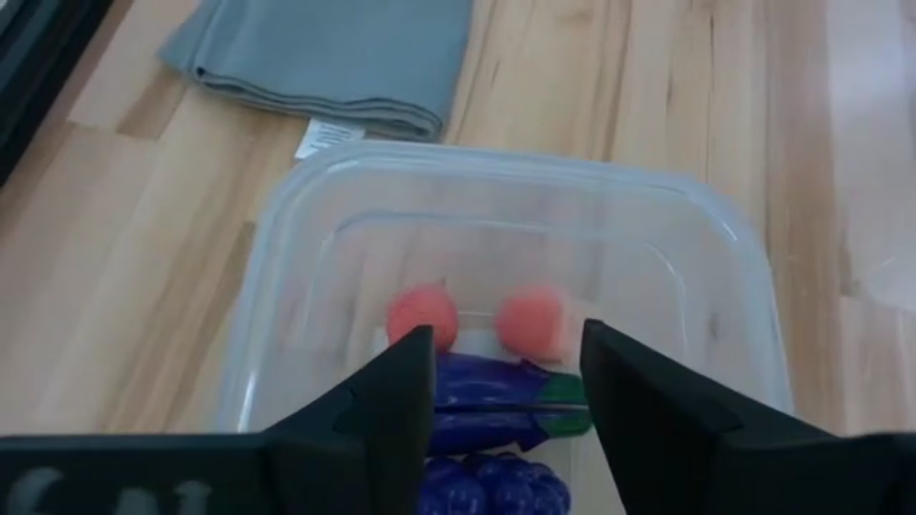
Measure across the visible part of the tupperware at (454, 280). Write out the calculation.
True span ≈ 12.3 cm
Opposite edges: (243, 288), (769, 269)
Span in pixels = √((769 - 243)² + (288 - 269)²) = 526 px
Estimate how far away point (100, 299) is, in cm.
17.7
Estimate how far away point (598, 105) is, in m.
0.227
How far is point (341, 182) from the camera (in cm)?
11.2
